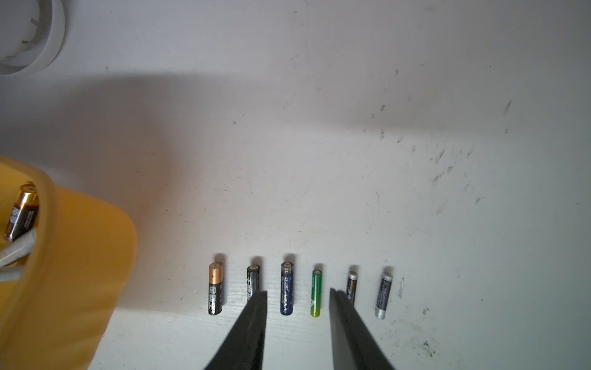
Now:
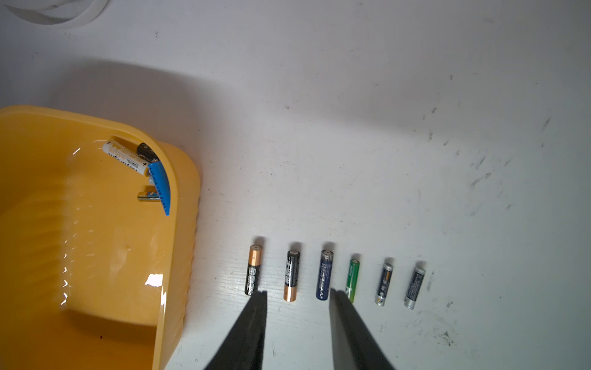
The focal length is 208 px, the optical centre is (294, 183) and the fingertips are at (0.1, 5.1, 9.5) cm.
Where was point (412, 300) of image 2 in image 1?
[382, 309]
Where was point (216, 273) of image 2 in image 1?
[182, 293]
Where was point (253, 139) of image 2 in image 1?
[205, 158]
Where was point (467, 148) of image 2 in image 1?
[423, 143]
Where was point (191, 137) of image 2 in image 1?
[147, 161]
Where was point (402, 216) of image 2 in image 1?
[362, 220]
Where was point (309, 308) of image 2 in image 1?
[276, 323]
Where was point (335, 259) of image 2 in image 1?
[297, 271]
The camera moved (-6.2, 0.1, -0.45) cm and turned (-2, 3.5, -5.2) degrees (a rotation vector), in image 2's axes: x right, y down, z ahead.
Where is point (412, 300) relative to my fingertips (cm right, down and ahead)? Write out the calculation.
Same point in image 1: (382, 309)
Lens distortion: small
With the camera's turn undone = (382, 309) rotated by (2, -3.5, 5.2) degrees = (355, 303)
Parallax in x = 355 - 412 = -57 px
Pixels from centre = 355 - 294 = 61 px
Depth = (focal length * move right - pixels from centre * move ahead) / parallax = (208 * (-6.2) - 61 * (-0.45)) / (-57) = (-1289.6 - (-27.45)) / (-57) = -1262.15 / (-57) = 22.1 cm
Right of the camera ~ 12.6 cm
Down from the camera ~ 11.6 cm
Offset = (right, down, depth) - fingertips = (12.6, 11.6, 22.1) - (0.1, 5.1, 9.5) = (12.5, 6.5, 12.6) cm
If I closed now, would that point be between the fingertips? no
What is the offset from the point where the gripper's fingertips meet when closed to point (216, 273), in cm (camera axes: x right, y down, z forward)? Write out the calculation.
Same point in image 1: (182, 293)
Lens distortion: small
With the camera's turn undone = (182, 293) rotated by (2, -3.5, 5.2) degrees = (158, 276)
Parallax in x = 158 - 216 = -58 px
Pixels from centre = 158 - 294 = -136 px
Depth = (focal length * move right - pixels from centre * move ahead) / parallax = (208 * (-6.2) - (-136) * (-0.45)) / (-58) = (-1289.6 - 61.2) / (-58) = -1350.8 / (-58) = 23.3 cm
Right of the camera ~ -8.8 cm
Down from the camera ~ 9.4 cm
Offset = (right, down, depth) - fingertips = (-8.8, 9.4, 23.3) - (0.1, 5.1, 9.5) = (-8.9, 4.3, 13.8) cm
If I closed now, would that point be between the fingertips? no
